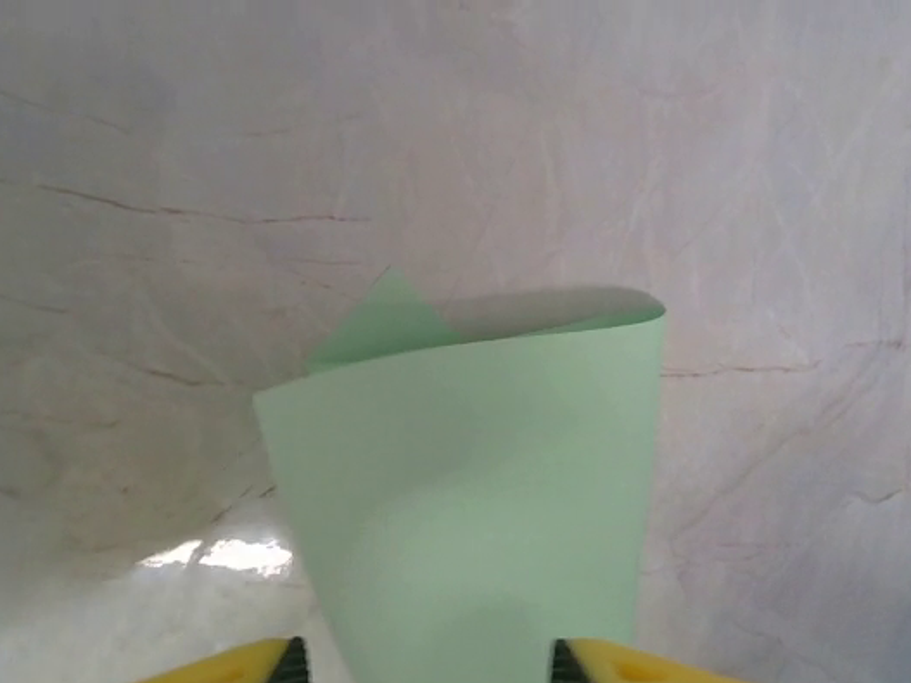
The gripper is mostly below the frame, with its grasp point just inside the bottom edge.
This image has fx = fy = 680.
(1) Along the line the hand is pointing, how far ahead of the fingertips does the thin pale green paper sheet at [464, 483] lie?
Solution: Approximately 39 millimetres.
